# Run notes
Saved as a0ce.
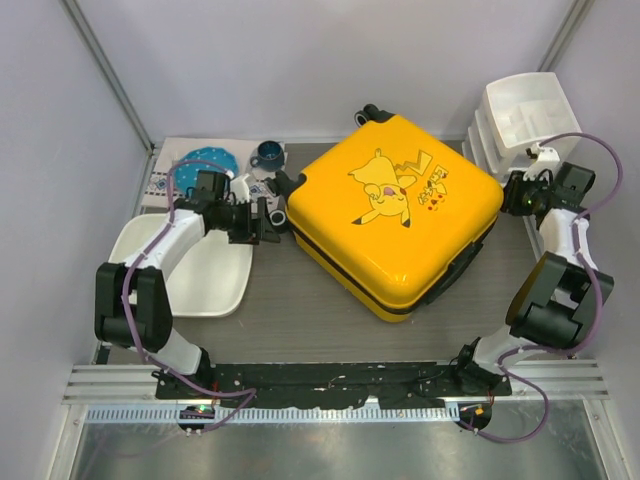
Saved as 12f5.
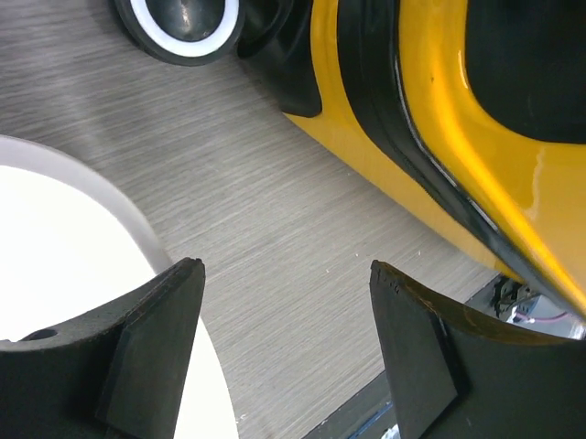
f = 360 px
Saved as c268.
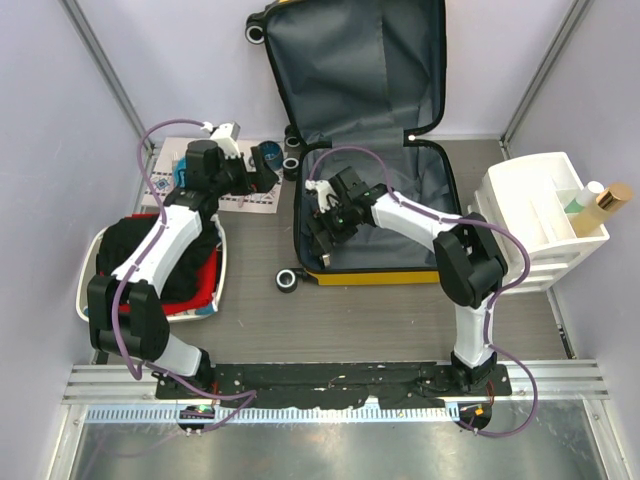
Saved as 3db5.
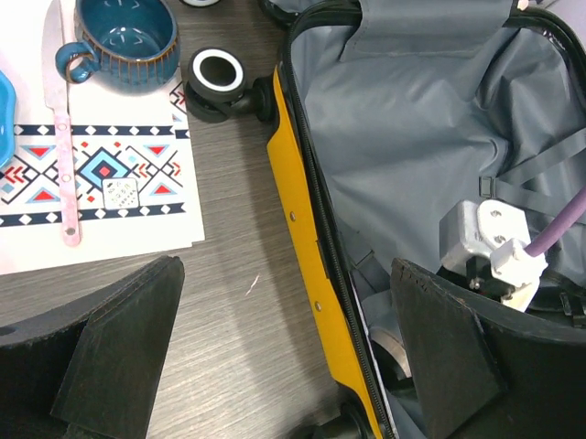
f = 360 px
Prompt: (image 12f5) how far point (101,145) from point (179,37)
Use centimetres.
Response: about 7.5 cm

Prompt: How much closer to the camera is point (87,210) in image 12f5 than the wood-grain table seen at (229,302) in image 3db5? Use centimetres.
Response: 21.6 cm

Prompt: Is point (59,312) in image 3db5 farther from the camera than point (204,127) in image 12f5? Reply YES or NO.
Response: NO

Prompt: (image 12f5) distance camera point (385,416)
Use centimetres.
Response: about 44.1 cm

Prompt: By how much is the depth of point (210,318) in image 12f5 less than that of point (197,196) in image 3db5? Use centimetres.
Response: 8.9 cm

